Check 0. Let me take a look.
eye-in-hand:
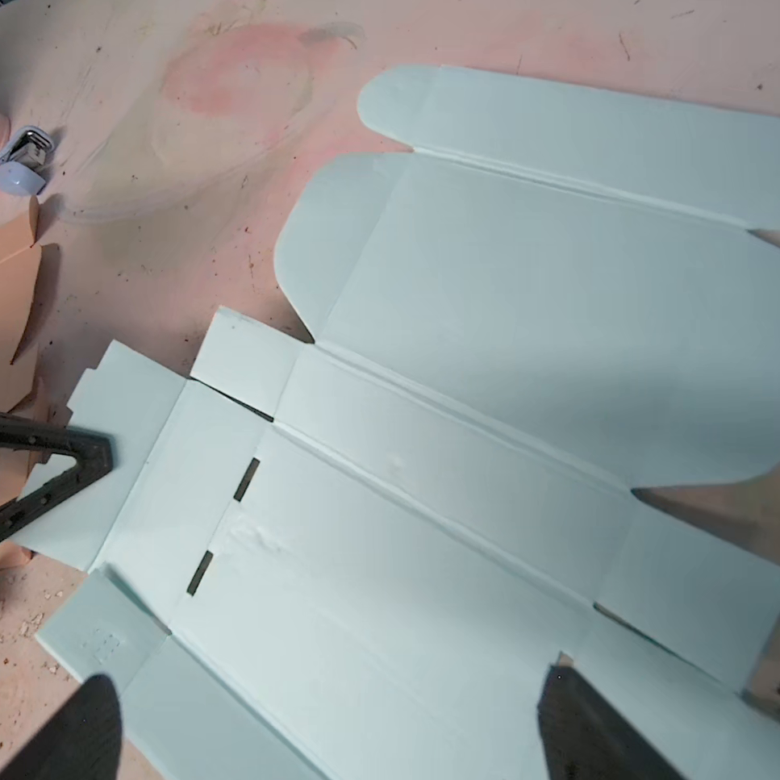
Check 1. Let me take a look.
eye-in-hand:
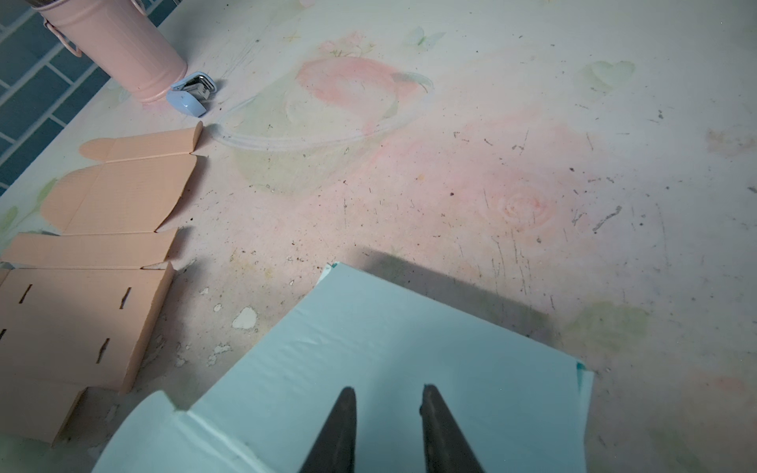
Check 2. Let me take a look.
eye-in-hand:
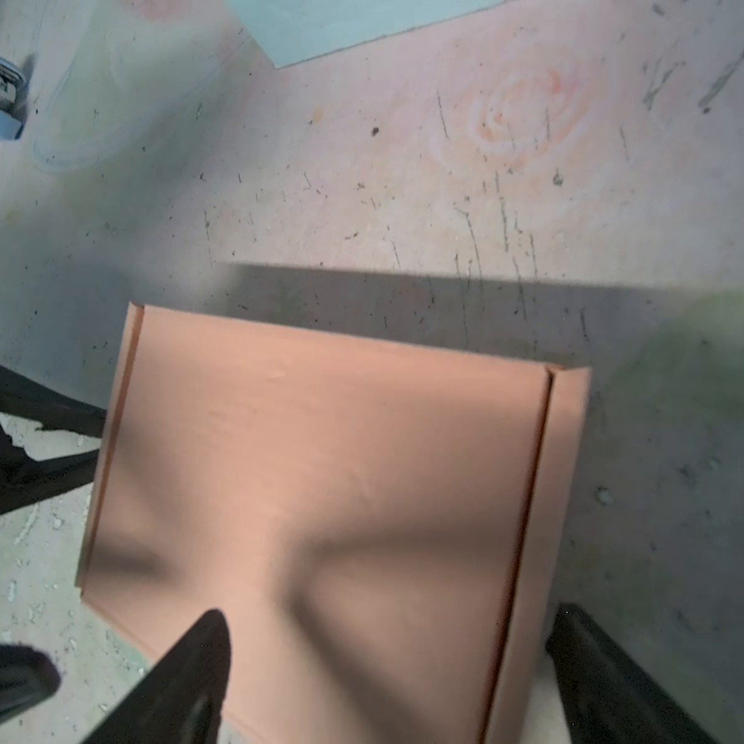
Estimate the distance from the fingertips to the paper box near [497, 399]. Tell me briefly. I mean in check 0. 15.0 cm.
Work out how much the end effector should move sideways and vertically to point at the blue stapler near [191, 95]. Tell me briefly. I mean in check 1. Move 23.9 cm left and 9.6 cm up.
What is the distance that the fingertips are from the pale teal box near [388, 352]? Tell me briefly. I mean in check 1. Estimated at 3.2 cm.
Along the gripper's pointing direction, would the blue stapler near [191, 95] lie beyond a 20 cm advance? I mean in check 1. Yep.
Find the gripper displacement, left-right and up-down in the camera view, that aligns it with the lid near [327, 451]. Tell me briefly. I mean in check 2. Translate 1.3 cm left and 2.5 cm up.
